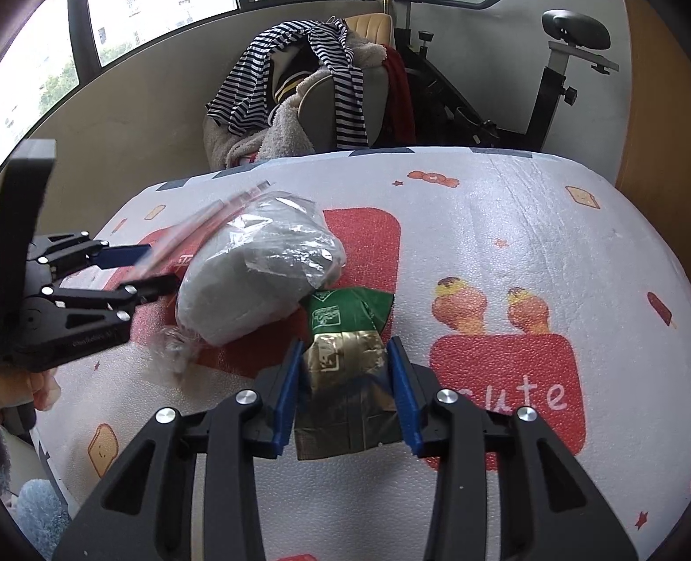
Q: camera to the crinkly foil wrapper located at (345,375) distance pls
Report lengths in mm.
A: 107 mm.
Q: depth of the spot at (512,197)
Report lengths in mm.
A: 234 mm.
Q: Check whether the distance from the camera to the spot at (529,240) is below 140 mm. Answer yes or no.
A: No.
